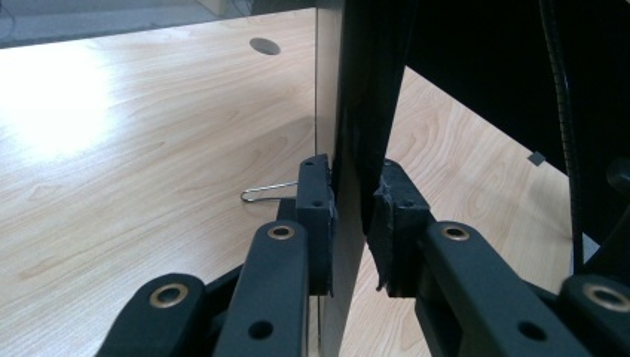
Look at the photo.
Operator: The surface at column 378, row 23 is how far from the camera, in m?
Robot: 0.06
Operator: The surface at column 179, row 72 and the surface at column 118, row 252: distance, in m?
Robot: 0.24
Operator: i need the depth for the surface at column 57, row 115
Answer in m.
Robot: 0.29
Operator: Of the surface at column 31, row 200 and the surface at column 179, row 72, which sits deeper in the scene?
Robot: surface at column 179, row 72
